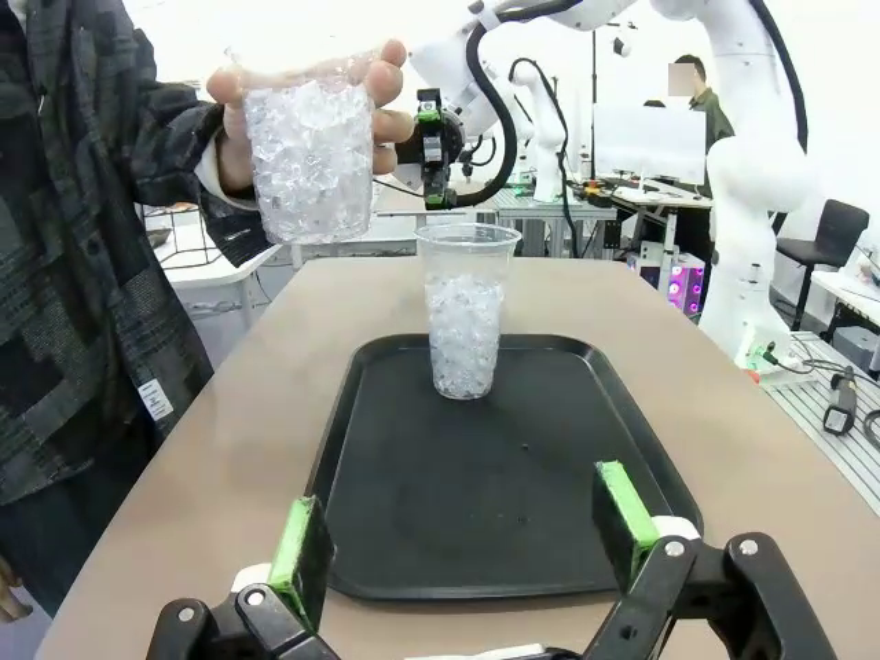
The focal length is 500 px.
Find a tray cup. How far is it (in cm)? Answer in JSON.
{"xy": [466, 316], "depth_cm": 41.3}
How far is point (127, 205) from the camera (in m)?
0.42
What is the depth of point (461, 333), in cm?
42.1
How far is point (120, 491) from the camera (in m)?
0.43
